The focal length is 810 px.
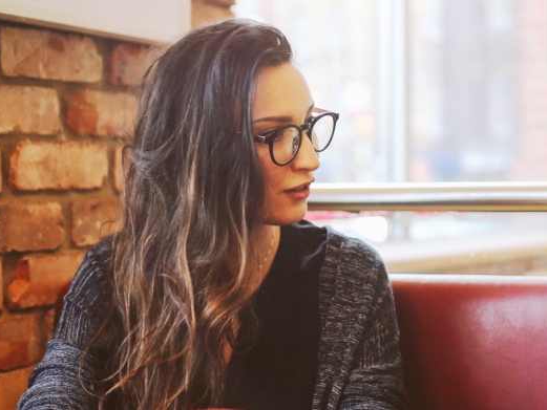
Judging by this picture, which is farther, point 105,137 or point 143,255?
point 105,137

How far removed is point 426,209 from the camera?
5.09ft

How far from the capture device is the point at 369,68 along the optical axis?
411 centimetres

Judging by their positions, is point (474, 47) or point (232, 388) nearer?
point (232, 388)

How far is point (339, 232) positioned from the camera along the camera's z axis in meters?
1.44

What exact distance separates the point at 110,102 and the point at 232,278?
0.52 metres

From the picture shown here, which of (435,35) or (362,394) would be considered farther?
(435,35)

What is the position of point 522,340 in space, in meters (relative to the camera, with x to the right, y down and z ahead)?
(0.40, 0.22, 1.27)

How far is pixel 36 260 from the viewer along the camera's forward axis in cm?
160

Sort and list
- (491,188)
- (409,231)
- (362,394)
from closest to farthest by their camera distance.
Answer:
(362,394) → (491,188) → (409,231)

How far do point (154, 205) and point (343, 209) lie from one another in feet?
1.44

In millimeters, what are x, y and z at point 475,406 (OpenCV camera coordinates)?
(328, 333, 1300)

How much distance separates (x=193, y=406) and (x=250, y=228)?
0.94 feet

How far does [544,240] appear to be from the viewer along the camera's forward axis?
151 inches

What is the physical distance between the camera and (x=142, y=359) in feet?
4.25

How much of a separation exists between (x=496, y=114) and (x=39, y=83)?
123 inches

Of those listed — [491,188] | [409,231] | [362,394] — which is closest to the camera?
[362,394]

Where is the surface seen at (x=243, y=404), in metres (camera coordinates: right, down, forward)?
(-0.04, 0.31, 1.31)

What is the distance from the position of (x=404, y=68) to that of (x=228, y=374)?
2822 mm

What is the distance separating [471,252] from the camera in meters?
3.56

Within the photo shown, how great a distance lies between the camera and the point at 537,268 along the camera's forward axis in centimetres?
370

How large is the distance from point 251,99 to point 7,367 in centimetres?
69

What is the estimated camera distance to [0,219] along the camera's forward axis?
5.03ft
